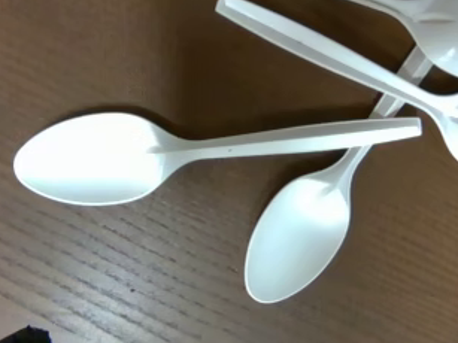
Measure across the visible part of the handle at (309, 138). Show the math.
True size ≈ 10.2 cm
Edges: (184, 151), (420, 127)
Size in pixels = sqrt((420 - 184)^2 + (151 - 127)^2) = 237 px
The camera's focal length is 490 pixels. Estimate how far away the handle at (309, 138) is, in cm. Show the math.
Depth = focal length * true size / size in pixels = 490 * 10.2 / 237 = 21.1 cm
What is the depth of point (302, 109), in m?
0.21
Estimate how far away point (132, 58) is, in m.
0.20
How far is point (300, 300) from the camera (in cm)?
22.5
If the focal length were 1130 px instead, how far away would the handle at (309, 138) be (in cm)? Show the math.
Depth = focal length * true size / size in pixels = 1130 * 10.2 / 237 = 48.6 cm
